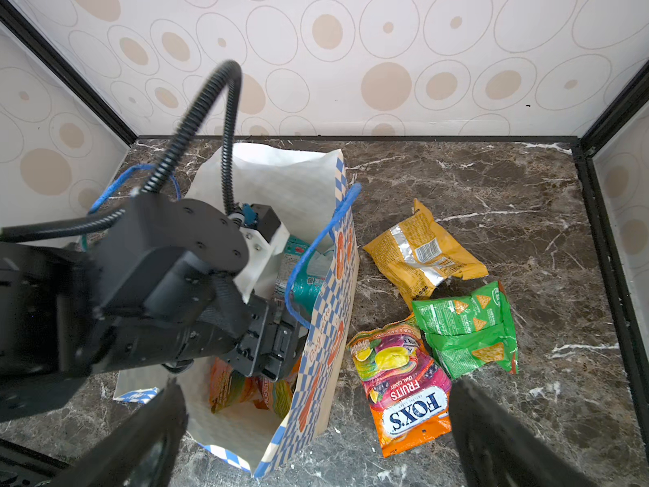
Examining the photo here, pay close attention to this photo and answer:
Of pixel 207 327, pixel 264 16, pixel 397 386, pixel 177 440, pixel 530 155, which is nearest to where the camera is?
pixel 177 440

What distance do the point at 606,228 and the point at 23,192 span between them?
1.232 m

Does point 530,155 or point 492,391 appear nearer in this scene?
point 492,391

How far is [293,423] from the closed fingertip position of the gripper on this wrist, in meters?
0.156

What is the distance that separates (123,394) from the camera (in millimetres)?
227

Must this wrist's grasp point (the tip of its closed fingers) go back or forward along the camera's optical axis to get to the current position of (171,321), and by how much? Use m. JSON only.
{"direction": "forward", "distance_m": 0.069}

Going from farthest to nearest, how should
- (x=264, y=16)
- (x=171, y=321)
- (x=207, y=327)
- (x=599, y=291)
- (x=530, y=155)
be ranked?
(x=530, y=155) > (x=264, y=16) > (x=599, y=291) > (x=207, y=327) > (x=171, y=321)

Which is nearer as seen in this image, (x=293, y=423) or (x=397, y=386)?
(x=293, y=423)

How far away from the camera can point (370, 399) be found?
41.4 centimetres

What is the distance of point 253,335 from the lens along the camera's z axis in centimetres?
24.6

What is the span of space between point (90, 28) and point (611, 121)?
42.25 inches

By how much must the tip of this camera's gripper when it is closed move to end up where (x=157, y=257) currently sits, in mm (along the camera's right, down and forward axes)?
(-81, -43, 41)

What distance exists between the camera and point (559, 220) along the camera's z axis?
50.5 cm

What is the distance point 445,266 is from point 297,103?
0.484 m

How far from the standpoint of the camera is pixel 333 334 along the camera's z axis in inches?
11.97

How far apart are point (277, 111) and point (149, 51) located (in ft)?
0.984

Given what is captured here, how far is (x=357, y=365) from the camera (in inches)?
17.11

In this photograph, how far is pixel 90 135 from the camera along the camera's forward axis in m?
0.747

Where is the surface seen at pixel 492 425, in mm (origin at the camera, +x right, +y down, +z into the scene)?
(45, 45, 74)

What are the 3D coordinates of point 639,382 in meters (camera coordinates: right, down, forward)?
(0.452, 0.186, 0.402)

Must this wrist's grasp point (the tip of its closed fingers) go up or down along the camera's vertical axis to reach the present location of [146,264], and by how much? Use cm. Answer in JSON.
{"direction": "up", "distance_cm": 4.0}

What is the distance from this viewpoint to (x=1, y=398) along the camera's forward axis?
118mm

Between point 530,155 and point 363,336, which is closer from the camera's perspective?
point 363,336

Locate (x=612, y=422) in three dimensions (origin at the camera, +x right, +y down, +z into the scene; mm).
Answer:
(392, 228, 382)

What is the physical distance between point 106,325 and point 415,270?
399mm

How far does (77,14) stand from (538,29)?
87.7 centimetres

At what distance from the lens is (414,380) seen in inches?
16.19
